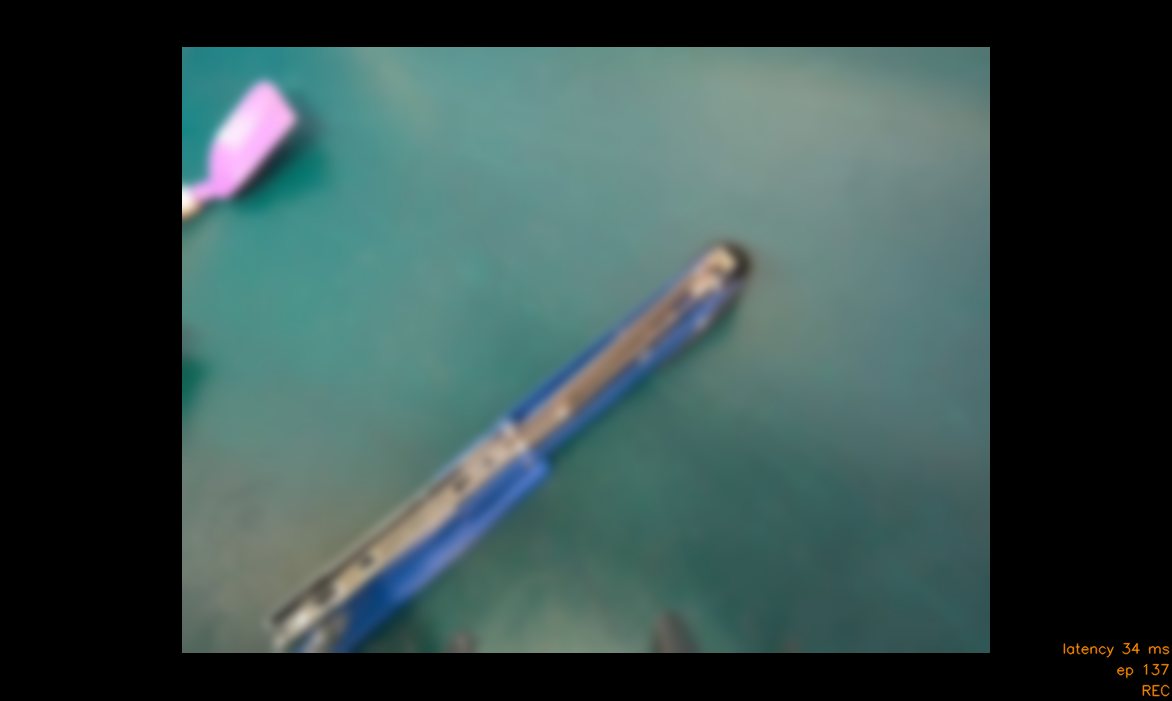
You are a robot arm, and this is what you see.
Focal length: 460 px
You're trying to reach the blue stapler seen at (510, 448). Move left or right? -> Left
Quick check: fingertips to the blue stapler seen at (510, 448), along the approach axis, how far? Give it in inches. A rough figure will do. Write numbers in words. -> Five inches
